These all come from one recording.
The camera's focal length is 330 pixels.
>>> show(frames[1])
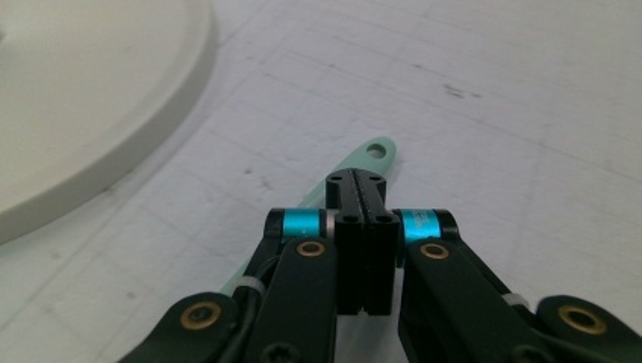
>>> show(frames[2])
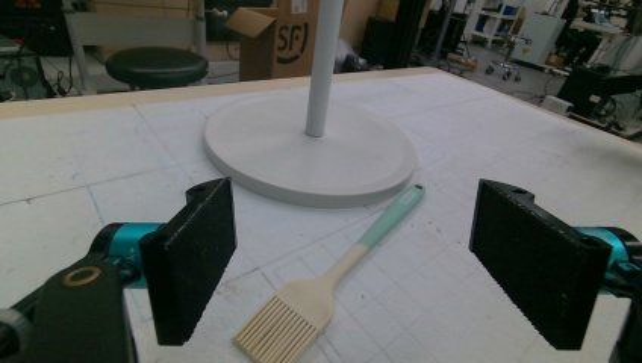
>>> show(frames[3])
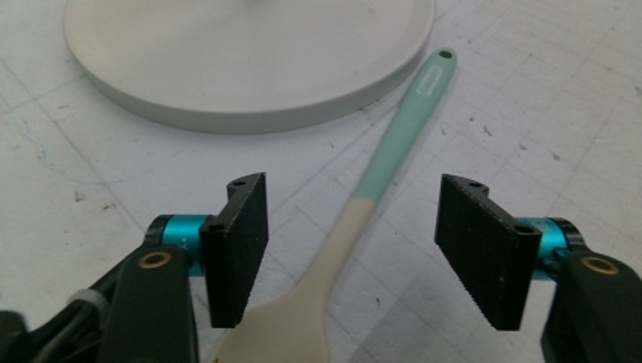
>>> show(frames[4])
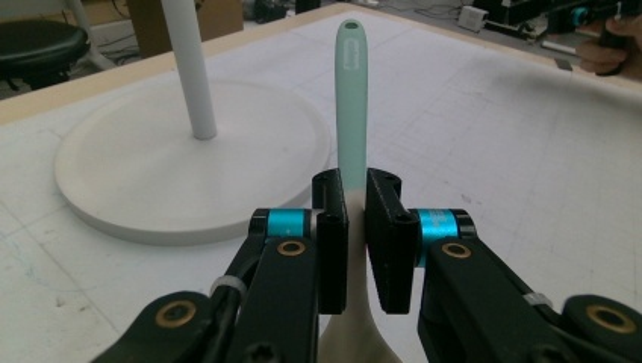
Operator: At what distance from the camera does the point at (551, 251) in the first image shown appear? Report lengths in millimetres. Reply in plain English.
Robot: Roughly 106mm from the viewpoint.
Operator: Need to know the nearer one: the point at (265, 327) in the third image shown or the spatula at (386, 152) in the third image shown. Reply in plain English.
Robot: The point at (265, 327) in the third image shown is the nearer one.
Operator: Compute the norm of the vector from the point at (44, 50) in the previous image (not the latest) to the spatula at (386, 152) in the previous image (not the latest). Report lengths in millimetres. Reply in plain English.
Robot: They're about 187mm apart.
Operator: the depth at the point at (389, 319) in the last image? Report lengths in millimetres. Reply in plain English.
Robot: Depth: 176mm.
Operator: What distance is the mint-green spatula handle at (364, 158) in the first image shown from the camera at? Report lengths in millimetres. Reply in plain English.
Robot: Close to 122mm.
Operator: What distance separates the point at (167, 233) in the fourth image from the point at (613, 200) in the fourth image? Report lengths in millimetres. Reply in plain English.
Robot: About 341mm.
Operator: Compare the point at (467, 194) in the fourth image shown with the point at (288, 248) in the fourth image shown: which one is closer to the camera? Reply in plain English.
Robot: Should be the point at (288, 248) in the fourth image shown.
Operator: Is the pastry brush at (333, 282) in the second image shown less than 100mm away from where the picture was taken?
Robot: no
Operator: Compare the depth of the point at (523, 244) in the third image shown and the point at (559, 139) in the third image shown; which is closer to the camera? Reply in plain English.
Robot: Going with the point at (523, 244) in the third image shown.
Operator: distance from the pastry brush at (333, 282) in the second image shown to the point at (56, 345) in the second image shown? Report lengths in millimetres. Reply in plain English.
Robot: Estimated: 161mm.
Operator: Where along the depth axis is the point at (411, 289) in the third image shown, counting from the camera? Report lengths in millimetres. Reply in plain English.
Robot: Close to 110mm.
